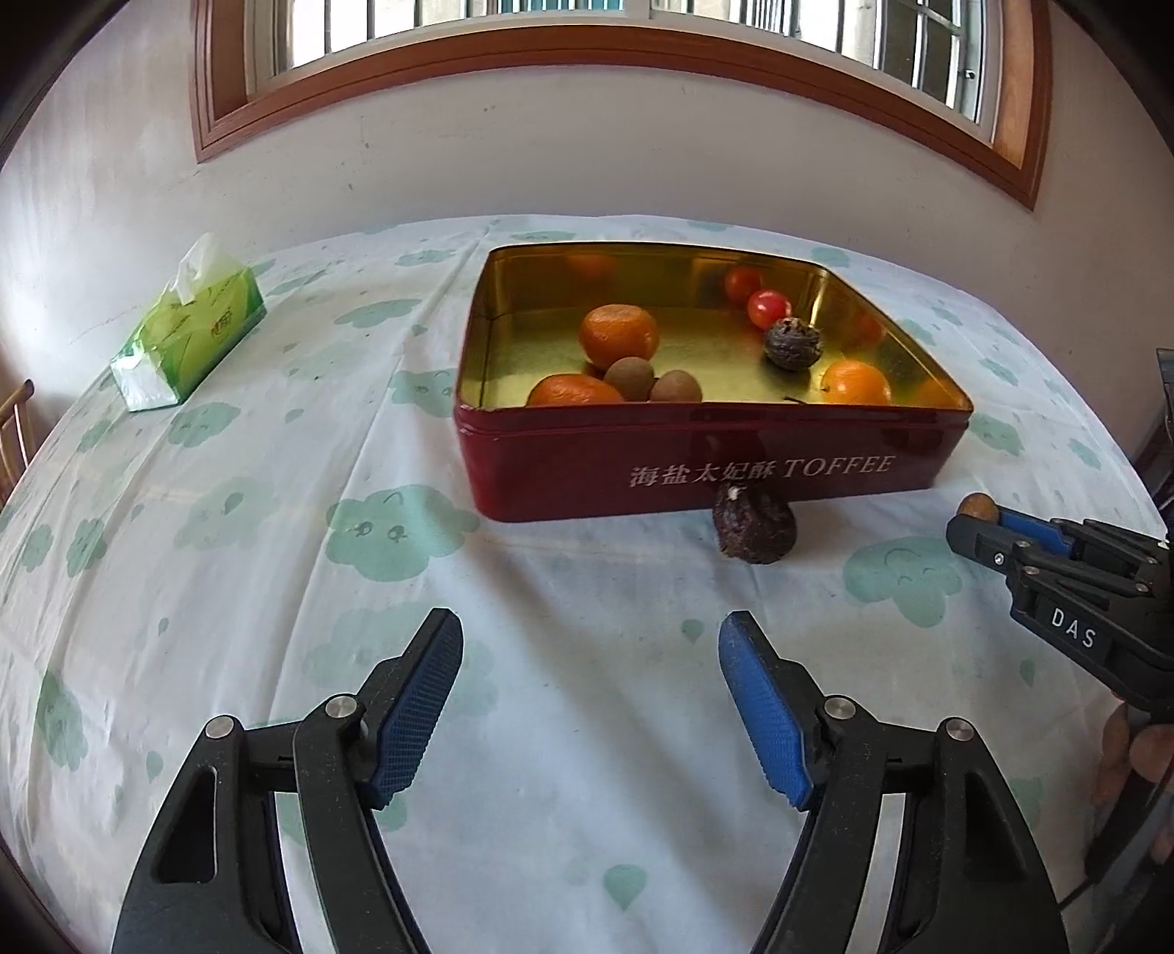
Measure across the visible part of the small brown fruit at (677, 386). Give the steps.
Actual span ≈ 2.2 cm
Opposite edges: (652, 386), (699, 386)
Span in the image = 699 − 652 = 47 px
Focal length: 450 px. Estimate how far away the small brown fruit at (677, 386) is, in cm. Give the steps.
Depth = focal length × actual span / span in the image = 450 × 2.2 / 47 = 21.1 cm
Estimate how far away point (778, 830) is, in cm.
9.6
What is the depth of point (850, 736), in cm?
6.2
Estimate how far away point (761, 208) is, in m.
0.542
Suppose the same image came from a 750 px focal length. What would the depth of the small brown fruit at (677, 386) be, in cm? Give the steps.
Depth = focal length × actual span / span in the image = 750 × 2.2 / 47 = 35.1 cm
